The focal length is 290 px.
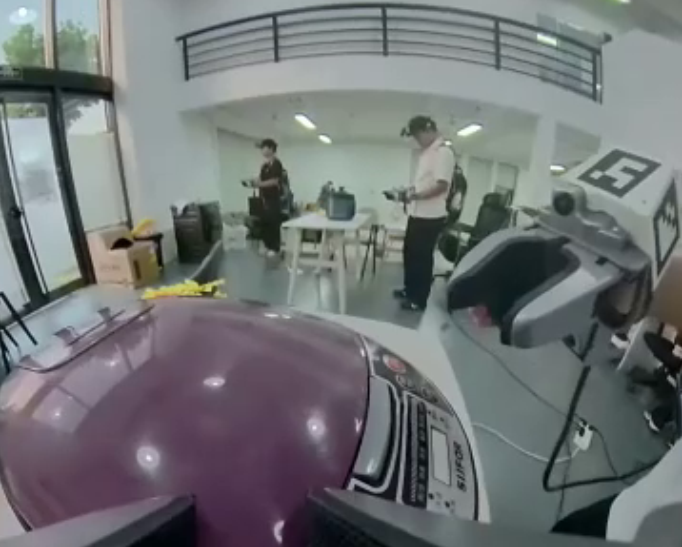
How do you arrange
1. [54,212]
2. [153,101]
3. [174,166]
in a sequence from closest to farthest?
1. [54,212]
2. [153,101]
3. [174,166]

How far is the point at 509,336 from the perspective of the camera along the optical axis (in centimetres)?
17.9

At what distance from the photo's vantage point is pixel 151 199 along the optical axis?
372.5 centimetres

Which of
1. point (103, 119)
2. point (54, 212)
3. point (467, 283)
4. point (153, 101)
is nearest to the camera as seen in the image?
point (467, 283)

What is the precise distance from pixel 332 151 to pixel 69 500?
21.874 feet

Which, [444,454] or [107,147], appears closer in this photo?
[444,454]

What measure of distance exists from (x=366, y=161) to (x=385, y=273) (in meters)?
3.23

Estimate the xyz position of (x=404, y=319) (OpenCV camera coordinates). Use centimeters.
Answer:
(59.1, 40.1, 270.0)

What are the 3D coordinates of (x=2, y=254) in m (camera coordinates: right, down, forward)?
(-3.223, -0.477, 1.681)

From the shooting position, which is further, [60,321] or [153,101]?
[153,101]

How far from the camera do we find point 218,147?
5546mm

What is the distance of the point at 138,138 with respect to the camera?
11.110 ft

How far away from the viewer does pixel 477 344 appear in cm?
243.6

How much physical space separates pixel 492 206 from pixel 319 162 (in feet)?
12.32

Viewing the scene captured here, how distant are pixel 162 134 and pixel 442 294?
178.29 inches

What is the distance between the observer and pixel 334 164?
6251mm

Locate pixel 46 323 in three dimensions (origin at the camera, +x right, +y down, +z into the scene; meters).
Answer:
(-2.894, 0.309, 1.907)

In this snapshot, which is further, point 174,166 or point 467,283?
point 174,166

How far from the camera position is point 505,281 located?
230mm

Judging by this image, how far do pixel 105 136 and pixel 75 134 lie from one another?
517 millimetres

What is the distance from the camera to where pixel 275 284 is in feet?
10.96

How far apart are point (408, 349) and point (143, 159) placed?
4.45 metres

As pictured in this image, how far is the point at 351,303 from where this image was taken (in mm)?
2889
